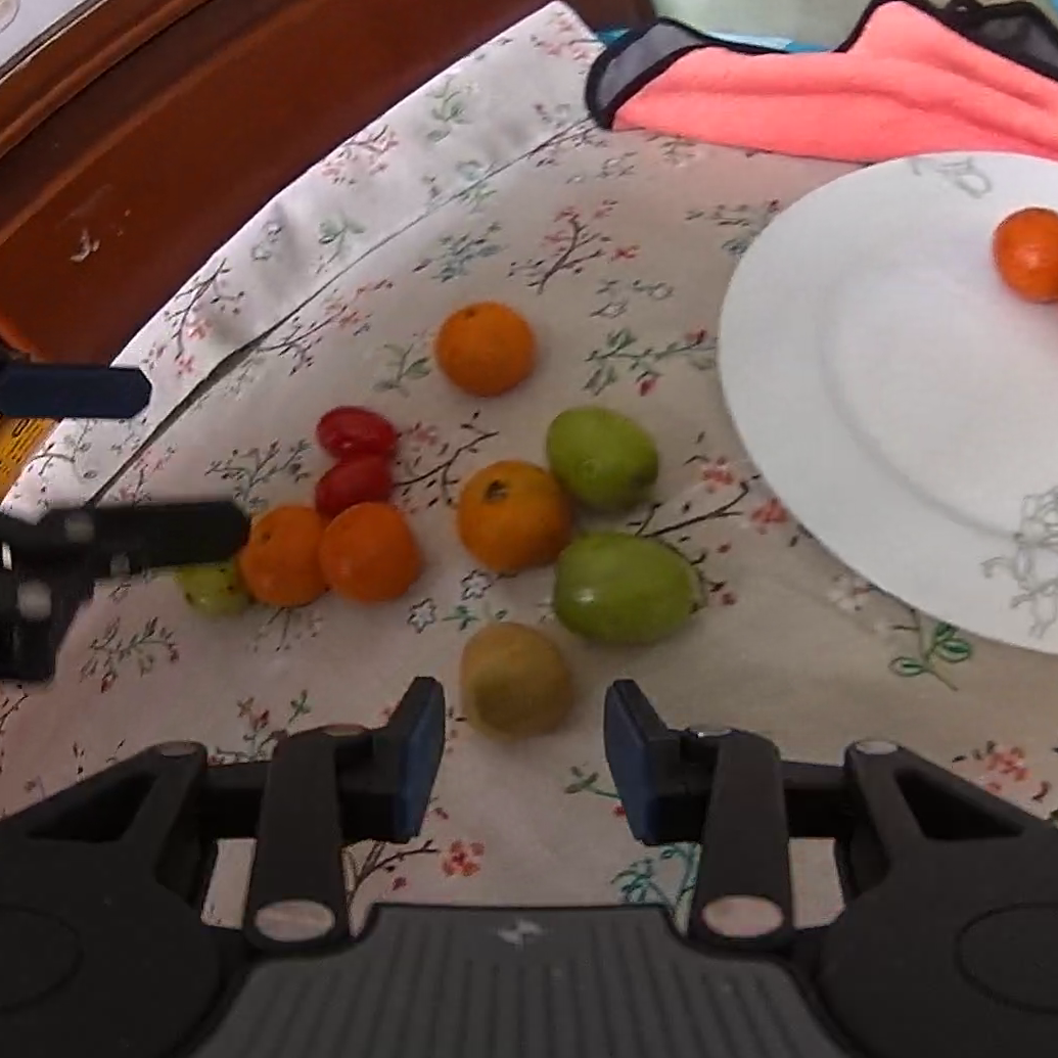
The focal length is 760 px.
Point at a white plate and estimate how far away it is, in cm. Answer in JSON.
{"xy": [933, 423], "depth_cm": 19.1}
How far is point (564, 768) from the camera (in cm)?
18.1
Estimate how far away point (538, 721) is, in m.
0.178
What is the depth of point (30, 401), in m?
0.201
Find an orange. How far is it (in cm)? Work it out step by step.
Pixel: (513, 506)
Opposite edges: (458, 517), (571, 517)
Size in pixels = 571 - 458 = 113 px
Actual size ≈ 3.1 cm
Depth = focal length * actual size / size in pixels = 760 * 3.1 / 113 = 20.8 cm
